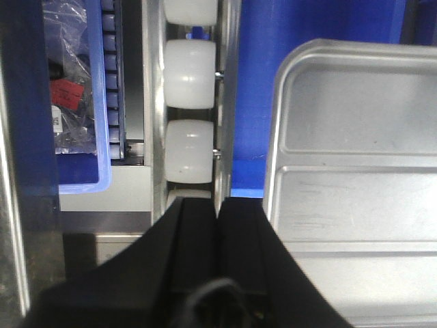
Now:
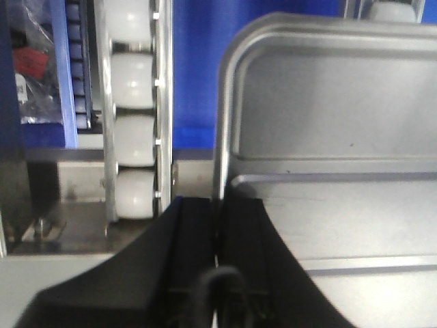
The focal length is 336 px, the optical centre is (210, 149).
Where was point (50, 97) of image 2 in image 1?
[85, 128]
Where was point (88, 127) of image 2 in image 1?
[121, 158]
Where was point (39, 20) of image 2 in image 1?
[76, 52]
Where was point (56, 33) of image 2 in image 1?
[93, 65]
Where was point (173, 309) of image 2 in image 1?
on the gripper
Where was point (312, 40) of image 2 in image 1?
moved
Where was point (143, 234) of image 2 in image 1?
on the gripper
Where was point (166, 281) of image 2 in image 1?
on the gripper
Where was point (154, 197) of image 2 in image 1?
hidden
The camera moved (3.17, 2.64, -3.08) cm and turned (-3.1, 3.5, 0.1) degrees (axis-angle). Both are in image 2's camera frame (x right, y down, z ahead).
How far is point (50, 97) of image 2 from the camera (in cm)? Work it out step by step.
Match in image 1: (85, 128)
Lens distortion: small
With the camera's turn undone = (85, 128) rotated by (3.1, -3.5, -0.1) degrees = (60, 109)
Parallax in y = 109 - 97 = 12 px
Pixels from centre = 109 - 149 = -40 px
Depth = (focal length * move down - pixels from centre * move ahead) / parallax = (336 * 2.64 - (-40) * (-3.08)) / 12 = (887.04 - 123.2) / 12 = 763.84 / 12 = 63.7 cm
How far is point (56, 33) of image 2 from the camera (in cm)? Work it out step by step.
Match in image 1: (93, 65)
Lens distortion: small
With the camera's turn undone = (93, 65) rotated by (3.1, -3.5, -0.1) degrees = (67, 43)
Parallax in x = 67 - 56 = 11 px
Pixels from centre = 67 - 210 = -143 px
Depth = (focal length * move right - pixels from centre * move ahead) / parallax = (336 * 3.17 - (-143) * (-3.08)) / 11 = (1065.12 - 440.44) / 11 = 624.68 / 11 = 56.8 cm
